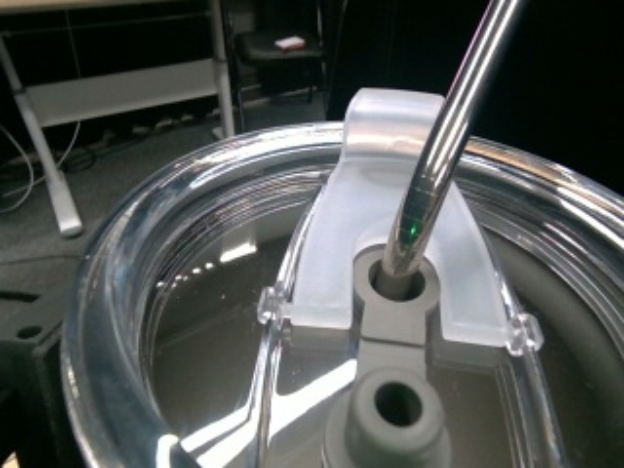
the spot at pixel x=279, y=45 z-depth (metres) = 1.9
farthest of the spot at pixel x=156, y=61 and the spot at pixel x=297, y=30 = spot at pixel x=297, y=30
greater camera distance (the spot at pixel x=39, y=246, the spot at pixel x=39, y=192) = spot at pixel x=39, y=192
depth to the spot at pixel x=164, y=90 (metres) = 1.8
the spot at pixel x=164, y=96 camera distance (metres) = 1.8
